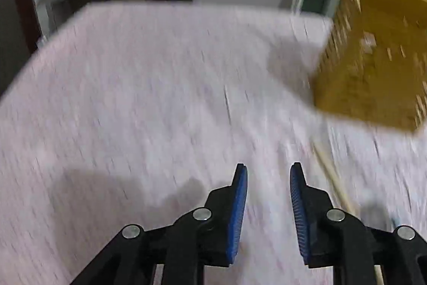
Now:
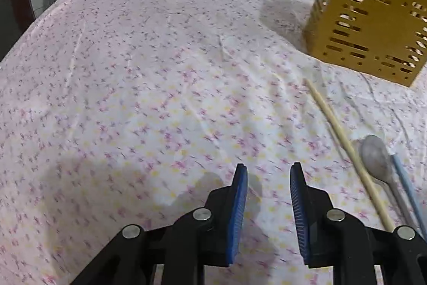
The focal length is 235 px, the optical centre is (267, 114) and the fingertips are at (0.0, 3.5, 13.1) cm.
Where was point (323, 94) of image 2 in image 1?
[328, 154]
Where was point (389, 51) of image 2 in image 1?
[396, 100]
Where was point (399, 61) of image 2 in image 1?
[405, 109]
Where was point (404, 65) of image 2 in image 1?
[410, 113]
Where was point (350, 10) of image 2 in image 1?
[359, 64]
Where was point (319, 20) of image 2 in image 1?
[327, 74]
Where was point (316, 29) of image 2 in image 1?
[324, 82]
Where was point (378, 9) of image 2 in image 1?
[387, 61]
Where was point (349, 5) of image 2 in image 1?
[358, 59]
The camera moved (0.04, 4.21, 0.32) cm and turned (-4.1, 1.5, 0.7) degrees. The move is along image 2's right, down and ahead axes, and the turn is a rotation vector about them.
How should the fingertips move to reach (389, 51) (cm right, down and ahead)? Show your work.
Match in image 1: (396, 100)
Lens distortion: too large to triangulate
Estimated depth ~ 24.1 cm
Right of the camera ~ 14.2 cm
Down from the camera ~ -7.4 cm
From the fingertips = (right, down, depth) - fingertips = (14.2, -7.4, 24.1) - (0.0, 3.5, 13.1) = (14.2, -10.9, 11.0) cm
Between the fingers? no
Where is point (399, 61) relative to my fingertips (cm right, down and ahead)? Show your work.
Match in image 1: (405, 109)
Lens distortion: too large to triangulate
Estimated depth ~ 25.2 cm
Right of the camera ~ 16.3 cm
Down from the camera ~ -6.5 cm
From the fingertips = (right, down, depth) - fingertips = (16.3, -6.5, 25.2) - (0.0, 3.5, 13.1) = (16.3, -10.0, 12.1) cm
Between the fingers? no
